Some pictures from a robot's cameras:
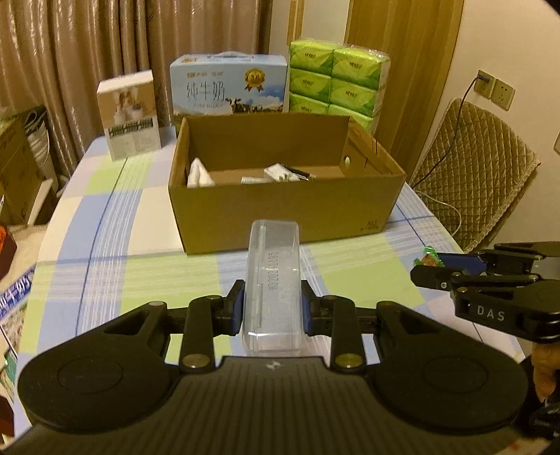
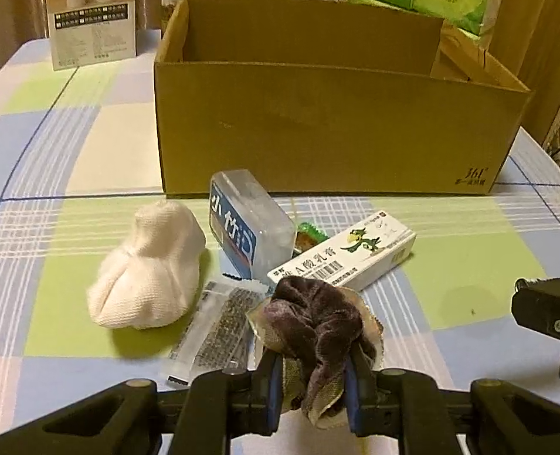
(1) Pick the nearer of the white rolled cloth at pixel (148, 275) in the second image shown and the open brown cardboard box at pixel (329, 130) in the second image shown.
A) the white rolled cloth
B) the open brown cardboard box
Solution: A
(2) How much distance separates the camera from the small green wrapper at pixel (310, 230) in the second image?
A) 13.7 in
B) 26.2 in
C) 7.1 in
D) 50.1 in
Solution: A
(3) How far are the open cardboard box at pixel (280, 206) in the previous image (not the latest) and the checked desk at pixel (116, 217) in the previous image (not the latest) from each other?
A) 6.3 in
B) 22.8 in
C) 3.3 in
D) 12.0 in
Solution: D
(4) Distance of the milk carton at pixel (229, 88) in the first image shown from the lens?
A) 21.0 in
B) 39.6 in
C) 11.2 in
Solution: A
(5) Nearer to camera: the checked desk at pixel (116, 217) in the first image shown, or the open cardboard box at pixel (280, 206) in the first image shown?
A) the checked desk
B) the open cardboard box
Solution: B
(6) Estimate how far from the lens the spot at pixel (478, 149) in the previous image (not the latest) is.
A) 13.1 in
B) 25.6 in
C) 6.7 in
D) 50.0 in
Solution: B
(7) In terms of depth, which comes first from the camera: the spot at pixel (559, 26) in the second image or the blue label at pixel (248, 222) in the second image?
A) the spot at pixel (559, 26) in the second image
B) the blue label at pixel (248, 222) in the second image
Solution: B
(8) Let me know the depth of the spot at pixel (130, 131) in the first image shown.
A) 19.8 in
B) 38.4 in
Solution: A
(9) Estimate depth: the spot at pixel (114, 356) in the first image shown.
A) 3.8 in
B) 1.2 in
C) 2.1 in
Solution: C
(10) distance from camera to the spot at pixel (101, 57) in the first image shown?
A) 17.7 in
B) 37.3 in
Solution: B
